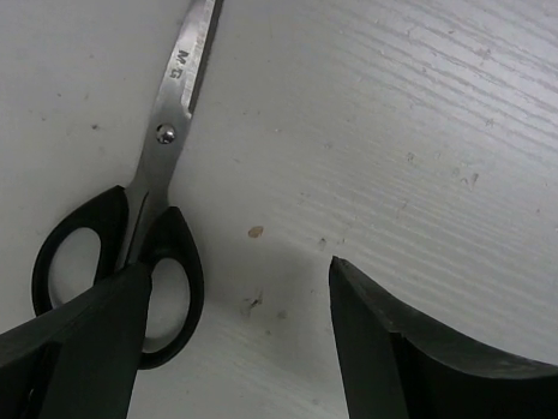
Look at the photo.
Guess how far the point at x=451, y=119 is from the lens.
Its depth is about 6.5 inches.
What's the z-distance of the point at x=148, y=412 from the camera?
Somewhere near 7.3 inches.
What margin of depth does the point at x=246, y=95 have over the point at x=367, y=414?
The point at x=246, y=95 sits 2.6 inches further back.
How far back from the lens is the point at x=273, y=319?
Somewhere near 7.0 inches.
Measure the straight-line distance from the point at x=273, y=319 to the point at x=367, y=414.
Somewhere around 3.2 inches.
